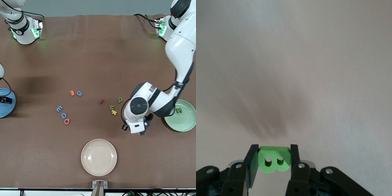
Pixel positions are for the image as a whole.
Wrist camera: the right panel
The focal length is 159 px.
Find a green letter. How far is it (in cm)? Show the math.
Pixel: (273, 159)
Edge pixels: (274, 146), (274, 171)
Size in pixels = 171 - 146 = 25 px
Actual size: about 2.3 cm
Distance from the camera = focal length * actual size / size in pixels = 159 * 2.3 / 25 = 14.6 cm
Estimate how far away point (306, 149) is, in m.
0.20
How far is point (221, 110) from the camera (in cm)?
19.5
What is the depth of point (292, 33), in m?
0.18
